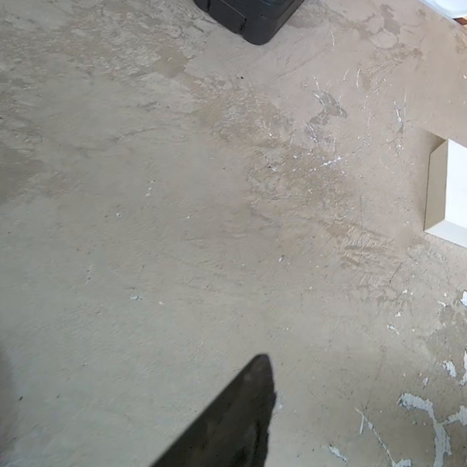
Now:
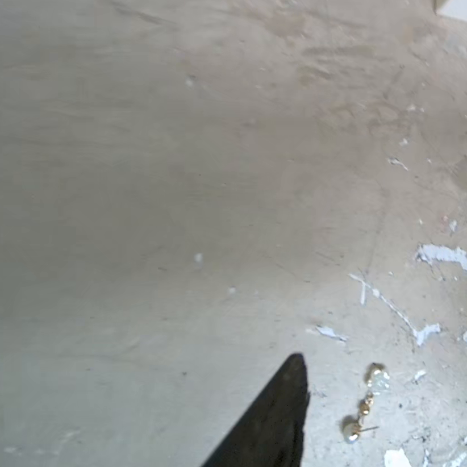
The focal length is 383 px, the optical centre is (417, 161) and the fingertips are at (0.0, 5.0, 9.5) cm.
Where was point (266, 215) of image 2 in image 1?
[309, 354]
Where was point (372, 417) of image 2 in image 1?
out of view
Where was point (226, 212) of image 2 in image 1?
[285, 348]
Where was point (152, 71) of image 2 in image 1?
[262, 250]
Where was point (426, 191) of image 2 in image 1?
[410, 352]
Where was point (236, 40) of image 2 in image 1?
[309, 236]
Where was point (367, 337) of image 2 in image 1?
[361, 461]
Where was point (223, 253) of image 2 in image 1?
[280, 376]
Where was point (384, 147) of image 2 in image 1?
[386, 316]
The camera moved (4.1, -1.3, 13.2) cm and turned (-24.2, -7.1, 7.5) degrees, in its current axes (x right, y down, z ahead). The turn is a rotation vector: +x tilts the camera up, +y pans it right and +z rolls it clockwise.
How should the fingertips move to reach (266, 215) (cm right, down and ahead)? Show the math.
Match in image 1: (309, 354)
Lens distortion: small
Corrected for the turn = (309, 354) rotated by (24.2, 7.1, -7.5) degrees = (381, 184)
Disparity in x = 381 - 266 = 115 px
Pixels from centre = 381 - 417 = -36 px
Depth = (focal length * move right - pixels from centre * move ahead) / disparity = (383 * 4.1 - (-36) * 13.2) / 115 = (1570.3 - (-475.2)) / 115 = 2045.5 / 115 = 17.8 cm
Right of the camera ~ -7.0 cm
Down from the camera ~ 2.3 cm
From the fingertips = (right, down, depth) - fingertips = (-7.0, 2.3, 17.8) - (0.0, 5.0, 9.5) = (-7.0, -2.7, 8.3) cm
Between the fingers? no
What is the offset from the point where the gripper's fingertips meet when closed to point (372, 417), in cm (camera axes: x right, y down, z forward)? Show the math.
Match in image 1: out of view, so can't triangulate
Estimated depth ~ 19.0 cm
Right of the camera ~ -2.2 cm
Down from the camera ~ 11.9 cm
From the fingertips = (right, down, depth) - fingertips = (-2.2, 11.9, 19.0) - (0.0, 5.0, 9.5) = (-2.2, 6.9, 9.5) cm
Between the fingers? no
